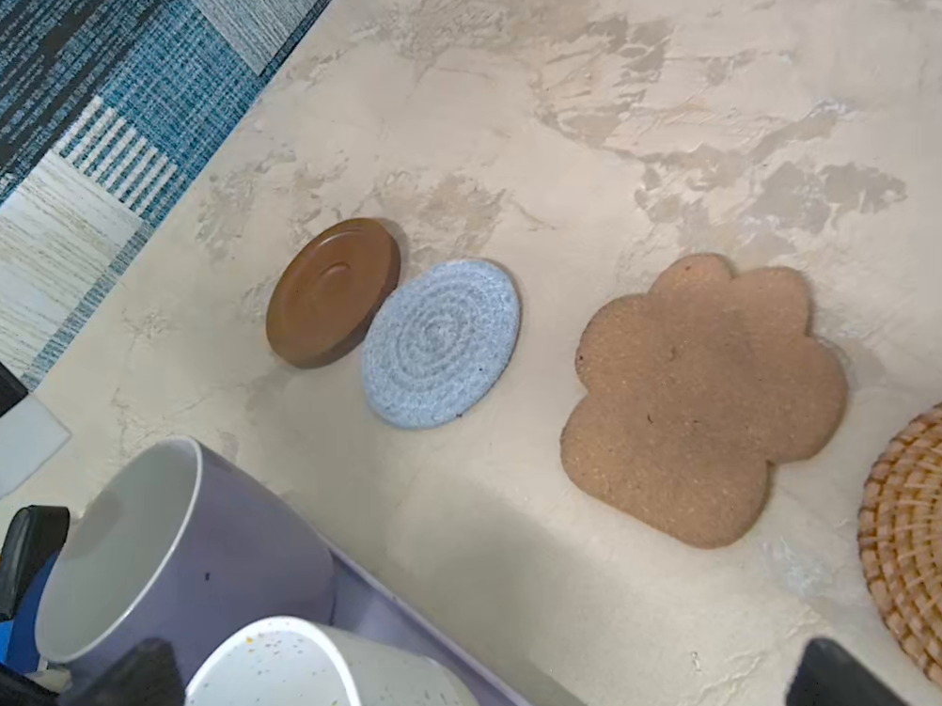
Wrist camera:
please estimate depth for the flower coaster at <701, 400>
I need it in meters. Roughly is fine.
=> 0.27 meters.
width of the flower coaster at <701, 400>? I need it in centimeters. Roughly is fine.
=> 12 centimeters.
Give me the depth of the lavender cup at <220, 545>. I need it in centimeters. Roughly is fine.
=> 26 centimeters.
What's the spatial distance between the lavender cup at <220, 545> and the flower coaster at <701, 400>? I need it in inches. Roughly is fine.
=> 8 inches.
